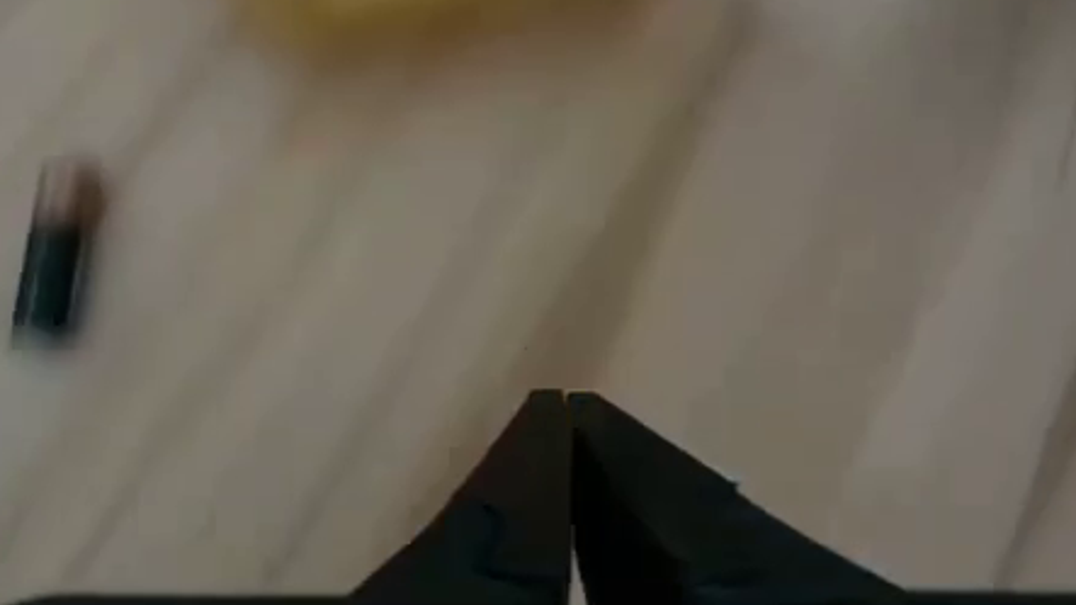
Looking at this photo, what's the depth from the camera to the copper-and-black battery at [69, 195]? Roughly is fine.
About 20 centimeters.
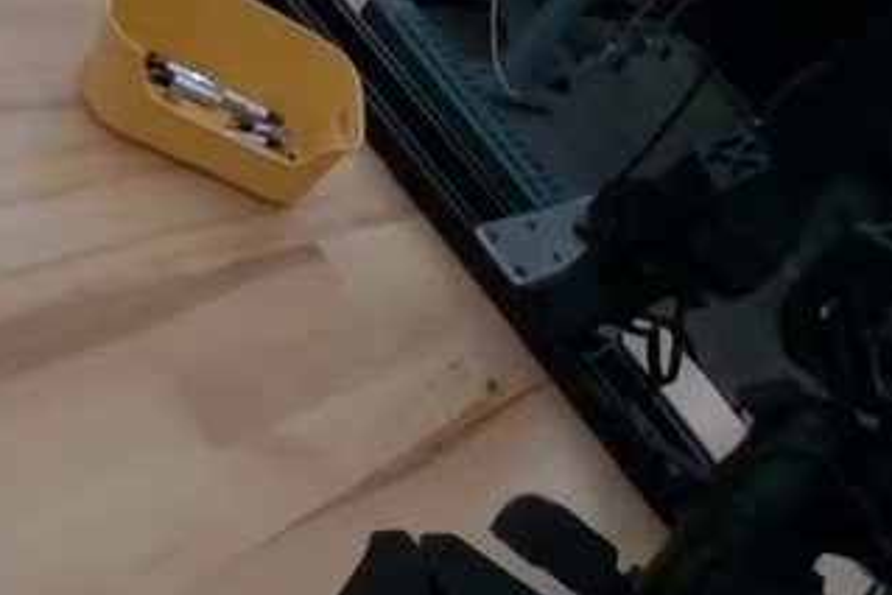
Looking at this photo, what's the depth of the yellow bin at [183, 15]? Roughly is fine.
About 52 centimeters.
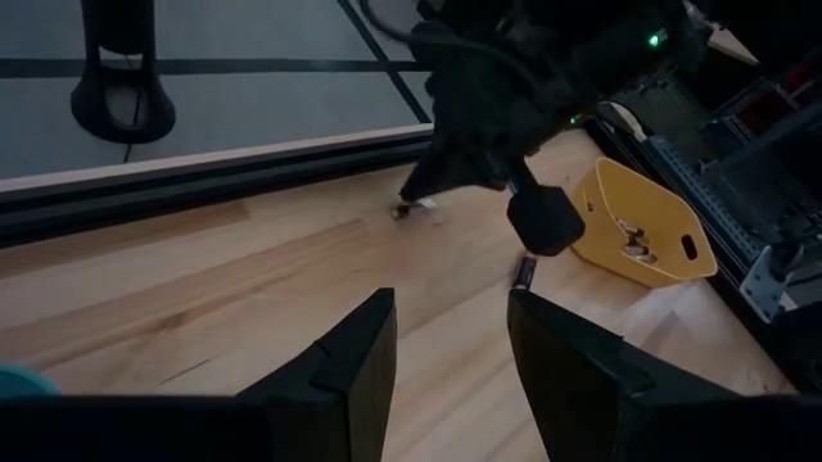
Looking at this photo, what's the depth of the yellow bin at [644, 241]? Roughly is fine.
About 48 centimeters.
